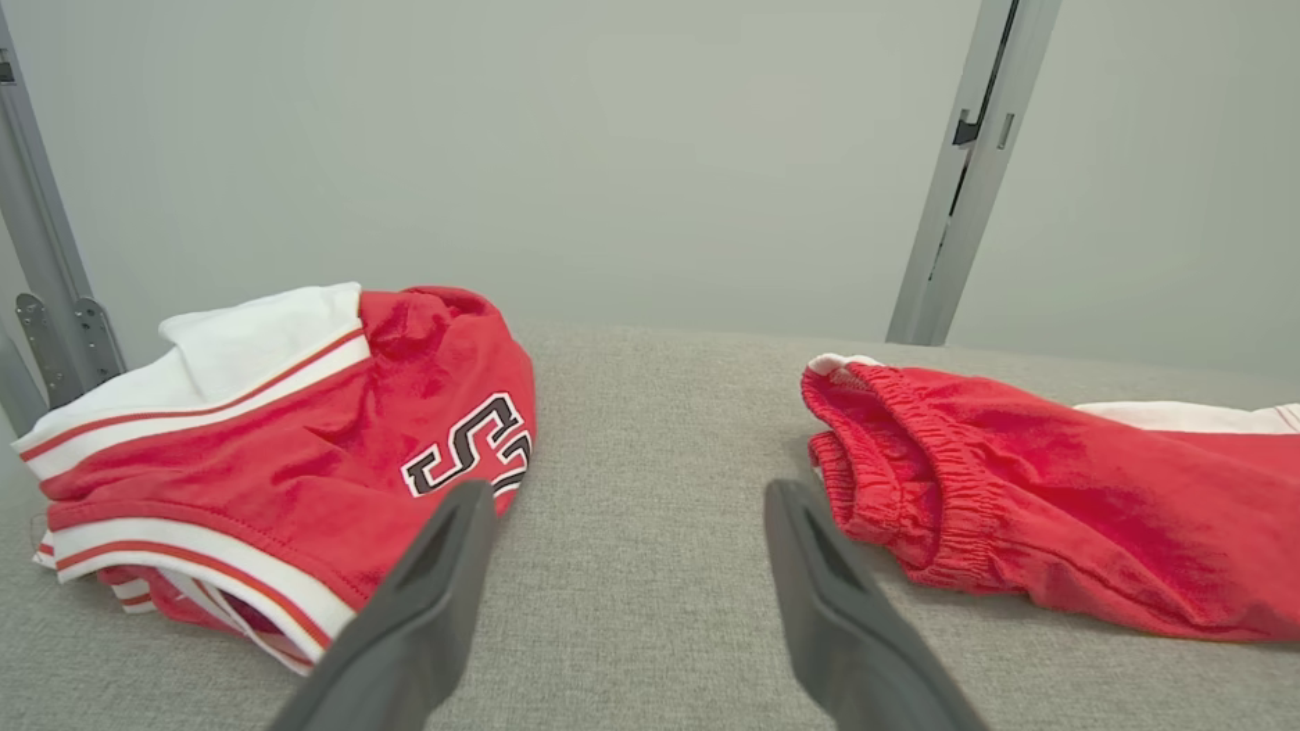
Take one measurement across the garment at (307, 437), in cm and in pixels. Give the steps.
Actual size ≈ 21.9 cm
Edges: (114, 592), (481, 298)
Size in the image = √((481 − 114)² + (592 − 298)²) = 470 px
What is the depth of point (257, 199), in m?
0.744
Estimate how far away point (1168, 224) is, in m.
0.747
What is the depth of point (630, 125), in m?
0.704
